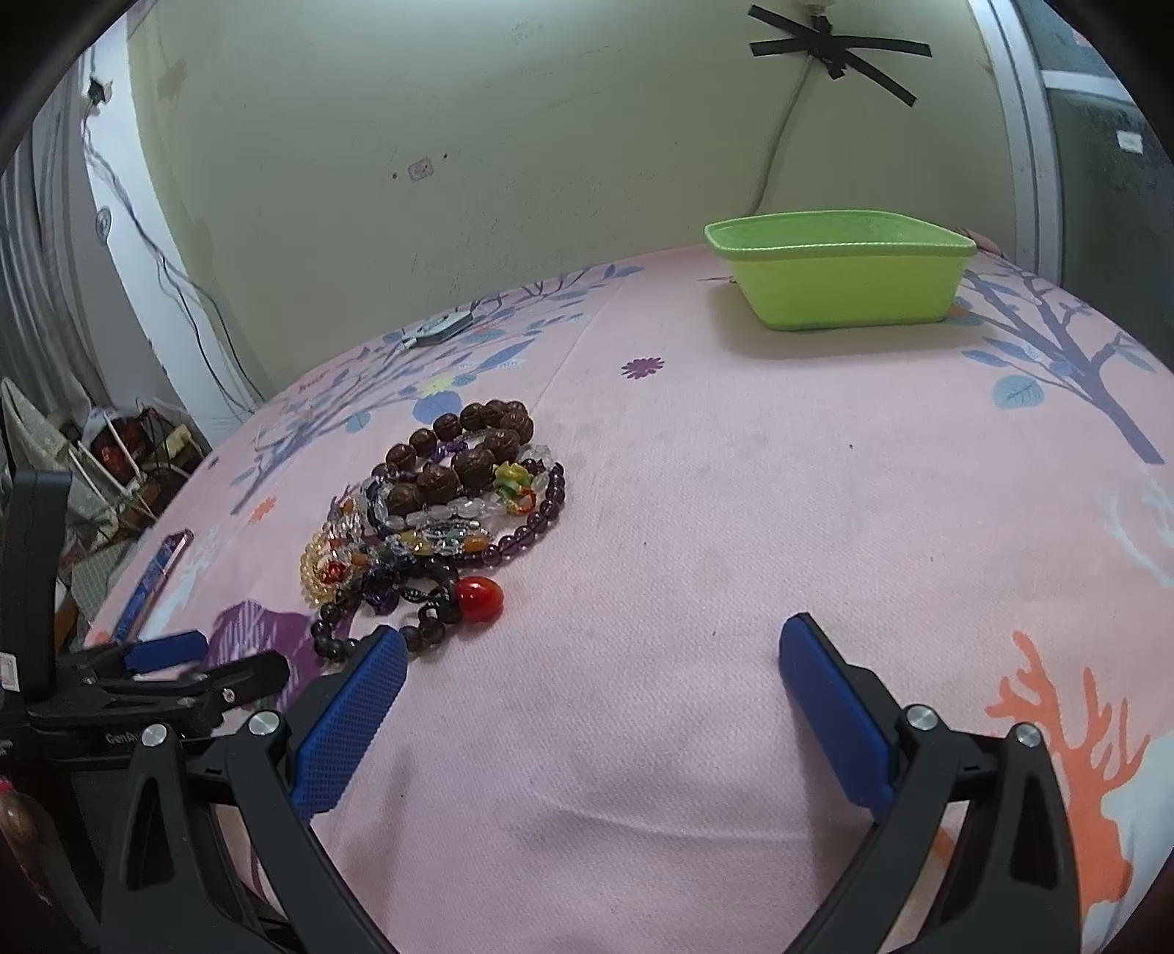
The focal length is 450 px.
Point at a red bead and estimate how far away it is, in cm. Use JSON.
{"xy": [481, 599], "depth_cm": 14.4}
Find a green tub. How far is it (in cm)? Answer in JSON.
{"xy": [844, 279], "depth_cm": 19.9}
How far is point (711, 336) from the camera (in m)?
0.263
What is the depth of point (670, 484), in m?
0.170
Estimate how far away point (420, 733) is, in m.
0.120
